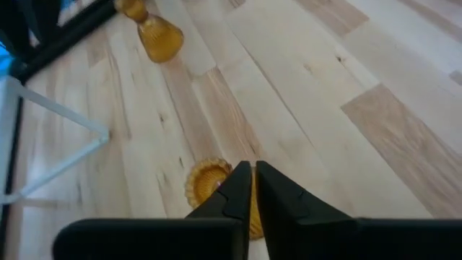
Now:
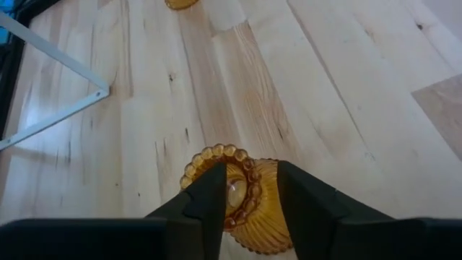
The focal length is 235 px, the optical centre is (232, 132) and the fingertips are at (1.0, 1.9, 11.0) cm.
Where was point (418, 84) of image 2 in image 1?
[343, 100]
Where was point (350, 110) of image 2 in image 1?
[300, 124]
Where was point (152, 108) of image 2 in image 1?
[149, 146]
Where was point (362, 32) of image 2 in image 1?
[302, 66]
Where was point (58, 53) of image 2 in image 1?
[58, 107]
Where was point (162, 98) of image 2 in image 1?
[157, 136]
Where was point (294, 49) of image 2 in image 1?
[255, 84]
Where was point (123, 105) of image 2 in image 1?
[123, 146]
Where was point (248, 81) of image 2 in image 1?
[224, 112]
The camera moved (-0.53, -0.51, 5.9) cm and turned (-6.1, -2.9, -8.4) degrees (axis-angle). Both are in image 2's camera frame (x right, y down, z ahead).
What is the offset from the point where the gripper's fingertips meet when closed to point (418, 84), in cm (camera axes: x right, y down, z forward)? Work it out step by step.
Match in image 1: (343, 100)
Lens distortion: small
Corrected for the turn = (343, 100) rotated by (6.1, 2.9, 8.4) degrees = (365, 91)
Shift in x = 365 - 418 = -53 px
Pixels from centre = 365 - 232 = 133 px
Depth = (focal length * move right - pixels from centre * move ahead) / shift = (235 * (-0.53) - 133 * 5.9) / (-53) = (-124.55 - 784.7) / (-53) = -909.25 / (-53) = 17.2 cm
Right of the camera: about 13.8 cm
Down from the camera: about -3.6 cm
Offset = (right, down, depth) - fingertips = (13.8, -3.6, 17.2) - (1.0, 1.9, 11.0) = (12.8, -5.5, 6.2) cm
Between the fingers? no
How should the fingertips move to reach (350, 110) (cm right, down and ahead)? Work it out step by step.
Match in image 1: (300, 124)
Lens distortion: small
Corrected for the turn = (300, 124) rotated by (6.1, 2.9, 8.4) degrees = (316, 110)
Shift in x = 316 - 350 = -34 px
Pixels from centre = 316 - 232 = 84 px
Depth = (focal length * move right - pixels from centre * move ahead) / shift = (235 * (-0.53) - 84 * 5.9) / (-34) = (-124.55 - 495.6) / (-34) = -620.15 / (-34) = 18.2 cm
Right of the camera = (x - centre x) * depth / focal length = (350 - 232) * 18.2 / 235 = 9.1 cm
Down from the camera = (y - centre y) * depth / focal length = (110 - 132) * 18.2 / 235 = -1.7 cm
Offset = (right, down, depth) - fingertips = (9.1, -1.7, 18.2) - (1.0, 1.9, 11.0) = (8.1, -3.6, 7.2) cm
Between the fingers? no
